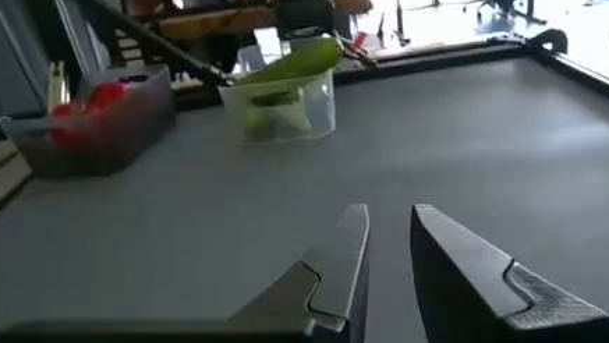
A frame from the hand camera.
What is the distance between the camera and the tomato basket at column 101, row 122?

That's 0.559 m.

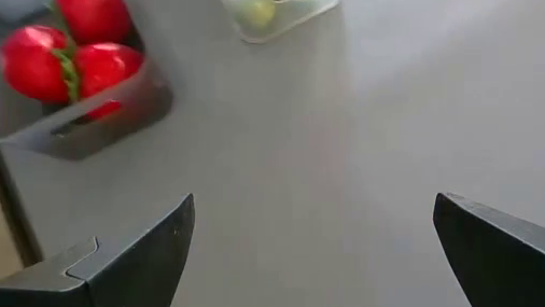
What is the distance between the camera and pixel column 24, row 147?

That's 0.301 m.

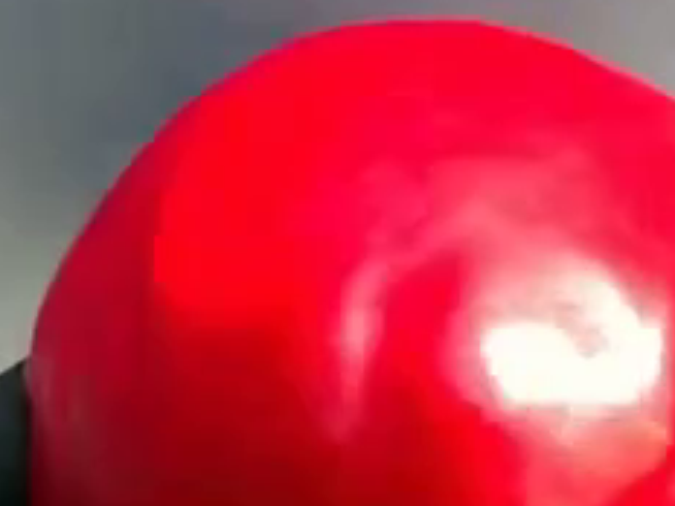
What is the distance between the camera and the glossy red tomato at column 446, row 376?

That's 0.059 m.

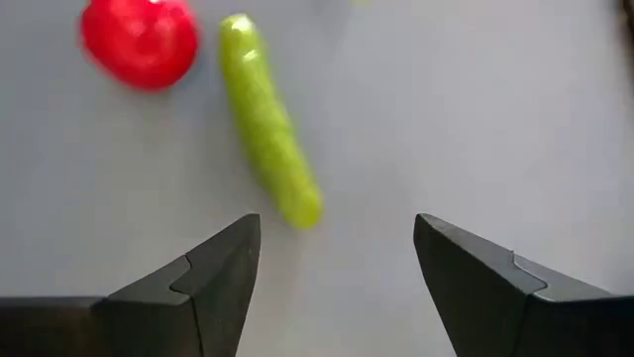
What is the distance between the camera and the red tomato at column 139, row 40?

That's 0.190 m.

